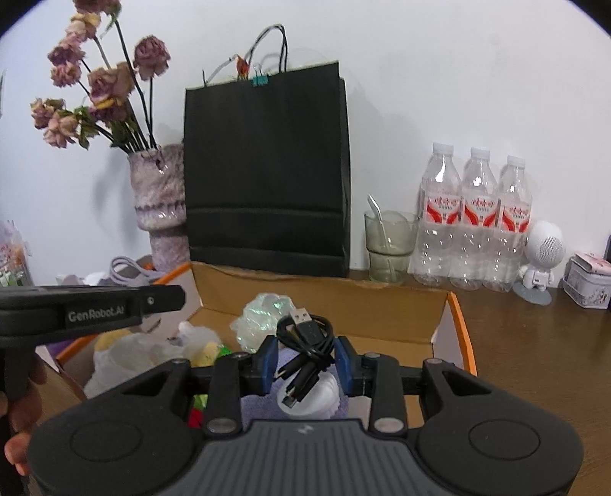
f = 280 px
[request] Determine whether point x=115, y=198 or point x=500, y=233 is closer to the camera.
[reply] Going with point x=500, y=233.
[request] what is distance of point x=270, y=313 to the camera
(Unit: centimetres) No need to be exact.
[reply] Around 28 centimeters.
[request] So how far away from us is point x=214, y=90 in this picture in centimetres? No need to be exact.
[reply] 34 centimeters, roughly.
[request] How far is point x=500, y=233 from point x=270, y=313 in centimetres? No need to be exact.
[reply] 36 centimeters
